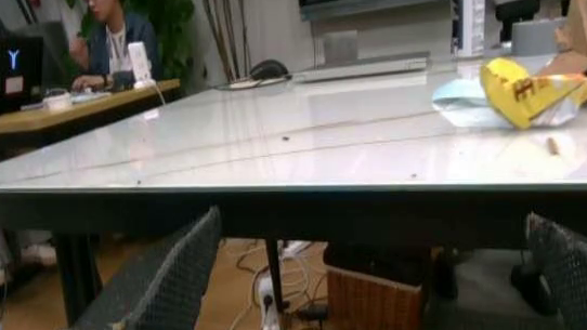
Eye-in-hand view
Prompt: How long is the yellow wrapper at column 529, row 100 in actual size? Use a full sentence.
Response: Based on the photo, the length of the yellow wrapper at column 529, row 100 is estimated at 8.6 cm.

